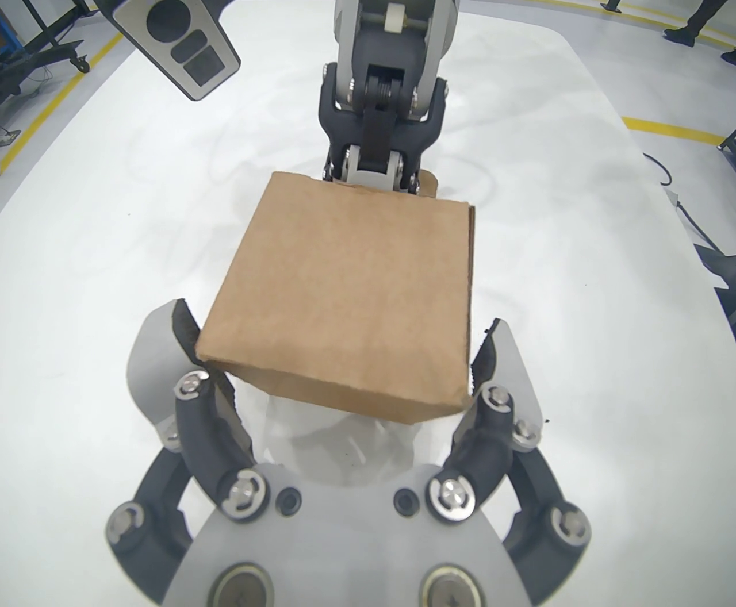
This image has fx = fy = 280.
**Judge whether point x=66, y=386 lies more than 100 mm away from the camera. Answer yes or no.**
yes

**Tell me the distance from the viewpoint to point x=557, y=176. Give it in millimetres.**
232 mm

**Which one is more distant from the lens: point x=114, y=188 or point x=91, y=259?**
point x=114, y=188

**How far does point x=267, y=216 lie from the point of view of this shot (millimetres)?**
100 mm

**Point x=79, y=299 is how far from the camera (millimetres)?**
174 mm

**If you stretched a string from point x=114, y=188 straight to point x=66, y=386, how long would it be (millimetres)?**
162 mm

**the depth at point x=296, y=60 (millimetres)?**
303 mm

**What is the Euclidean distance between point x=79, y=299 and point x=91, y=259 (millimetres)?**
32 mm

